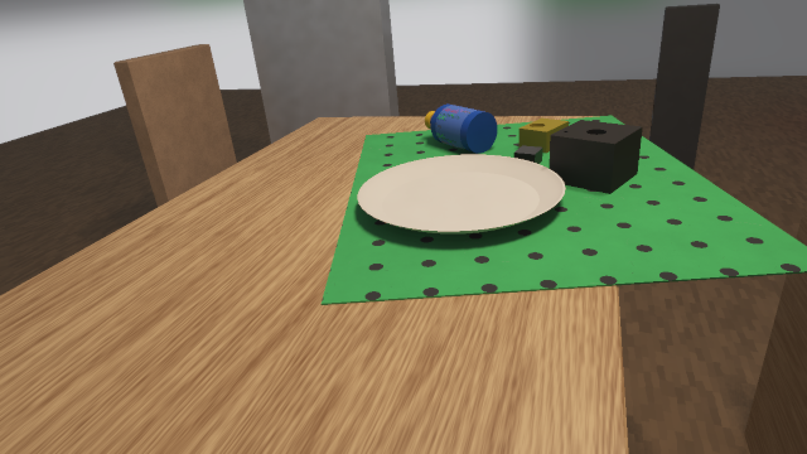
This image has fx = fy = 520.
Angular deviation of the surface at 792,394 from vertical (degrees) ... 0°
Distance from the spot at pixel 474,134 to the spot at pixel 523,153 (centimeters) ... 9cm
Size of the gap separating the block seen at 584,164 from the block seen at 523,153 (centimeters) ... 4cm
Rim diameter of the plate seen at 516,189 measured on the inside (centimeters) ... 24cm
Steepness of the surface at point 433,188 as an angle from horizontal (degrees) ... 0°
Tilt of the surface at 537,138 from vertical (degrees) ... 1°
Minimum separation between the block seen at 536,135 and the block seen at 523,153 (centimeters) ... 4cm
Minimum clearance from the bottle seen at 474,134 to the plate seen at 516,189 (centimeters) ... 5cm
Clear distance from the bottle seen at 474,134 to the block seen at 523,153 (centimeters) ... 7cm
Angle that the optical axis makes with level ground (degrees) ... 25°
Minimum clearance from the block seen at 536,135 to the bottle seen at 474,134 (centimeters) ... 3cm
